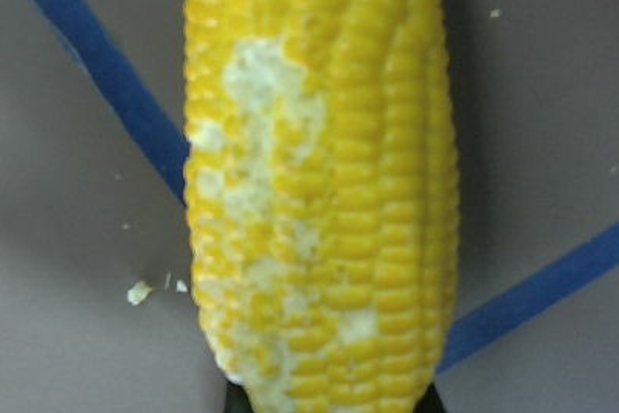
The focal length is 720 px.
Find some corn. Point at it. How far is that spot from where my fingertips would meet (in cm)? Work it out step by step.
Where the fingertips would meet: at (323, 393), depth ≈ 16.0 cm
Corn: at (320, 171), depth ≈ 11.4 cm
Ahead = object depth - fingertip depth = 11.4 - 16.0 = -4.6 cm
Right of the fingertips ≈ -0.4 cm
Down from the fingertips ≈ -5.2 cm
Total distance = sqrt(ahead^2 + right^2 + down^2) = sqrt((-4.6)^2 + (-0.4)^2 + (-5.2)^2) = 7.0 cm
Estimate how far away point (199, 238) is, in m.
0.127
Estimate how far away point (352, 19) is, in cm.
11.1
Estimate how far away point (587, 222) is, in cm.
16.4
